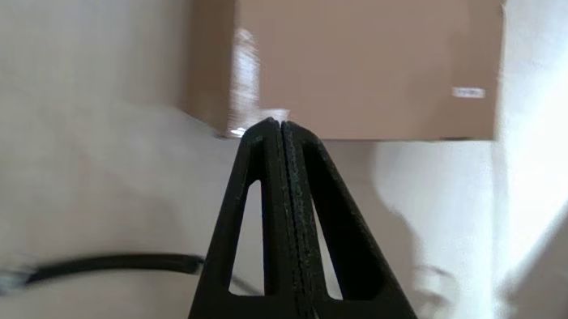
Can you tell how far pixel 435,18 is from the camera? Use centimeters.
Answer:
58.2 cm.
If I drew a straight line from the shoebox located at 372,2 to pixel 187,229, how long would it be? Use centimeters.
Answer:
34.0 cm.
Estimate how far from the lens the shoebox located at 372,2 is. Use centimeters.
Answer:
54.3 cm.
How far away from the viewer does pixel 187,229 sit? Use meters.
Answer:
0.651 m.
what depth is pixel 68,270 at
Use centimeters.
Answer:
58.4 cm.
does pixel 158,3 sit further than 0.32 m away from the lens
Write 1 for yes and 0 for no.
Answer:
1
